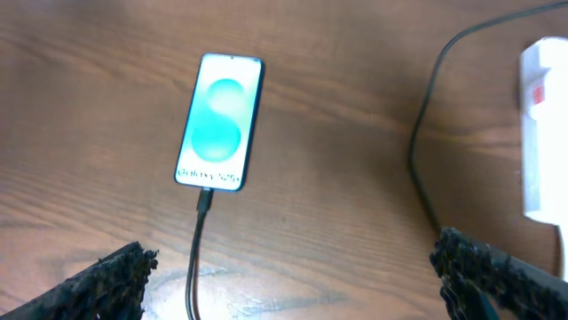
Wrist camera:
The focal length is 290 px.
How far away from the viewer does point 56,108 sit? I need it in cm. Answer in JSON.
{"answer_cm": 34}
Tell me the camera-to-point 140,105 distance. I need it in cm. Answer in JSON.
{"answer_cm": 34}
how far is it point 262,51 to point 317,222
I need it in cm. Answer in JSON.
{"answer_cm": 22}
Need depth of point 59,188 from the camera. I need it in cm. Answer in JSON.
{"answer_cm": 31}
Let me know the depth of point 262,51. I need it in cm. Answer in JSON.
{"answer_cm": 36}
